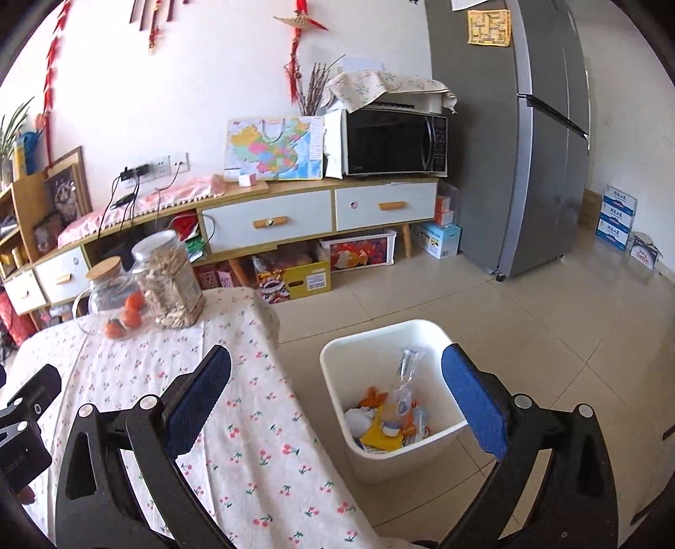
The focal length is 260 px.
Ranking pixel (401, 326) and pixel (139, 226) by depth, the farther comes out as pixel (139, 226).
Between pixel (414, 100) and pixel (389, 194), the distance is 43.2 cm.
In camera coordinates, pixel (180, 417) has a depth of 6.2 cm.
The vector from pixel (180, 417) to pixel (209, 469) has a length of 22.1 cm.
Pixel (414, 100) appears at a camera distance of 86.1 cm.
